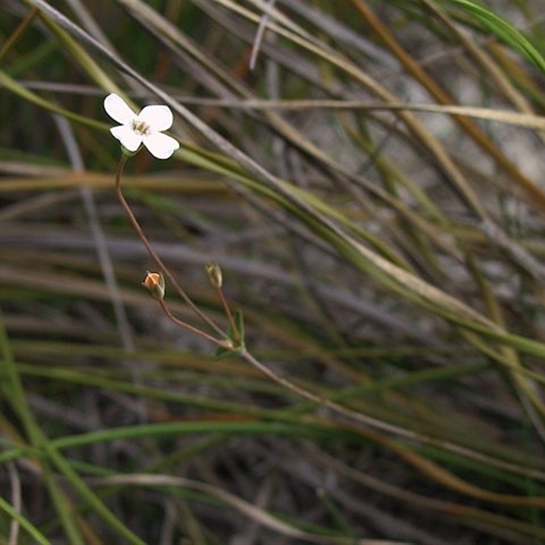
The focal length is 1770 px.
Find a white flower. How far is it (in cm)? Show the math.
Pixel: (142, 127)
Edges: (104, 104), (177, 148)
Apparent span = sqrt((177 - 104)**2 + (148 - 104)**2) = 85 px
Real span ~ 1.2 cm
Depth = focal length * real span / apparent span = 1770 * 1.2 / 85 = 25.0 cm
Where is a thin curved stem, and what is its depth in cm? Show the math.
Pixel: (189, 326)
Edges: (158, 301), (224, 347)
Apparent span = sqrt((224 - 158)**2 + (347 - 301)**2) = 80 px
Real span ~ 1.2 cm
Depth = focal length * real span / apparent span = 1770 * 1.2 / 80 = 26.6 cm
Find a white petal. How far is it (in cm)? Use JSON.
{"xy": [161, 145], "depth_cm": 24.2}
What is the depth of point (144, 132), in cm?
24.6
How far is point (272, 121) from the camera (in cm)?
33.8
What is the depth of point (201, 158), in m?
0.31
